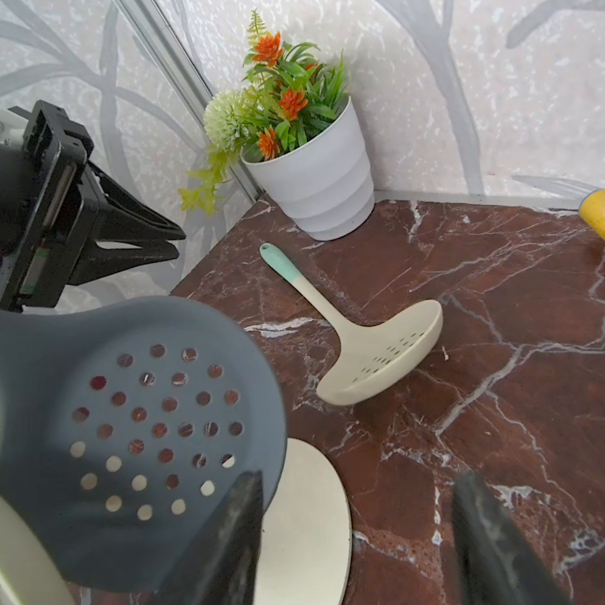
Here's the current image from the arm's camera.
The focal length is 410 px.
- Should you shift left or right to be lined up with the potted plant?
- Left.
- Should you shift left or right to be lined up with the mint-handled utensil near (405,342)?
- Right.
- Seen from my wrist camera, is the potted plant above or below my line, and how far? No need to be exact.
- Up: 0.02 metres.
- Going 0.2 metres along the direction the fingers point: short of the potted plant still?
- Yes.
